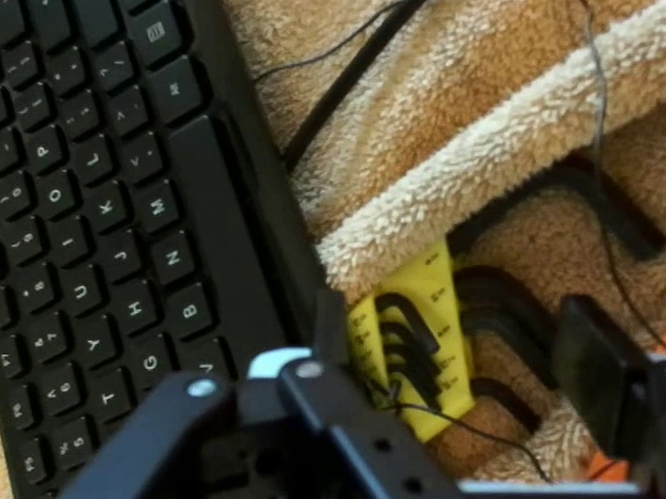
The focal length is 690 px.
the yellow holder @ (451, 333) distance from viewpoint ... 8 in
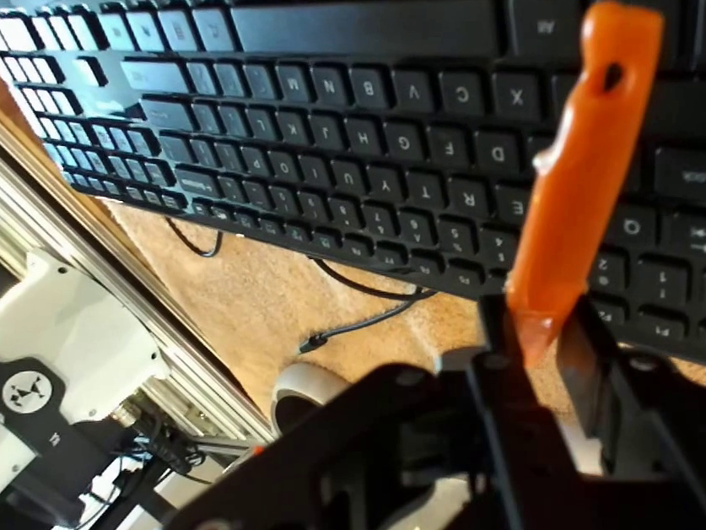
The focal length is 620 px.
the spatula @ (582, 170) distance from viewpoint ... 5 in
